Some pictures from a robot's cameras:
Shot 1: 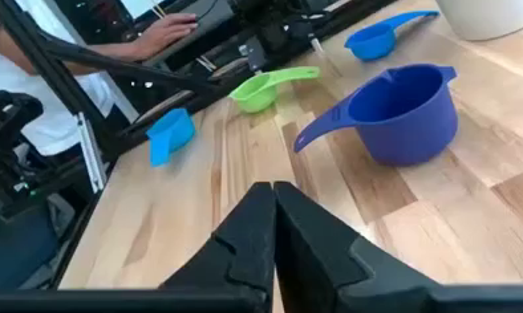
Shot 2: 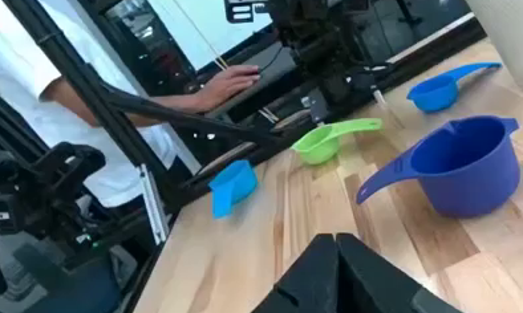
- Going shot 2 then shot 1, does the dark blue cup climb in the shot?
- Yes
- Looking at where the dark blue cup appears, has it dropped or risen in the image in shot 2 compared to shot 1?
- Dropped
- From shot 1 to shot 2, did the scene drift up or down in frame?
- Down
